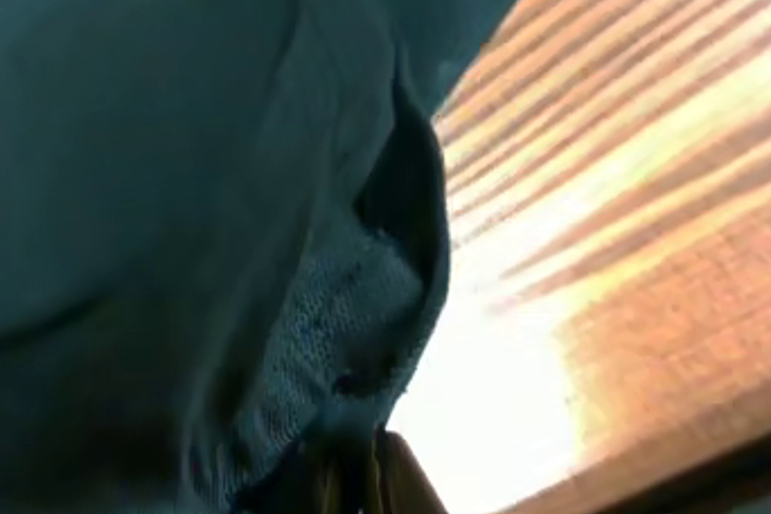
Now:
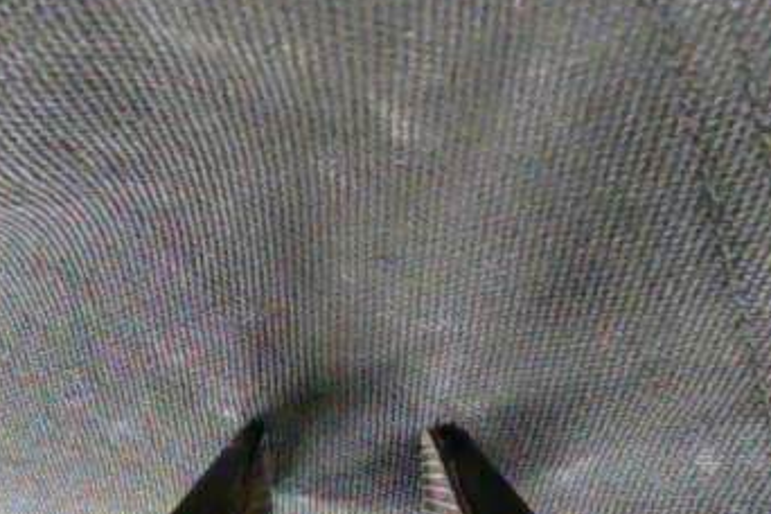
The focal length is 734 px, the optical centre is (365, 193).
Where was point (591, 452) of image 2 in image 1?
[442, 60]
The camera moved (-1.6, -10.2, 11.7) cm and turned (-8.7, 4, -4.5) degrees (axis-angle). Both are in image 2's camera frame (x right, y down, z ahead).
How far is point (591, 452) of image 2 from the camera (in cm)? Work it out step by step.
Match in image 1: (442, 60)
Lens distortion: small
Corrected for the turn = (442, 60) rotated by (8.7, -4, 4.5) degrees = (407, -53)
Disparity in y = -53 − 452 = -505 px
Pixels from centre = -53 − 193 = -246 px
Depth = (focal length × move down − pixels from centre × move ahead) / disparity = (734 × (-10.2) − (-246) × 11.7) / (-505) = (-7486.8 − (-2878.2)) / (-505) = -4608.6 / (-505) = 9.1 cm
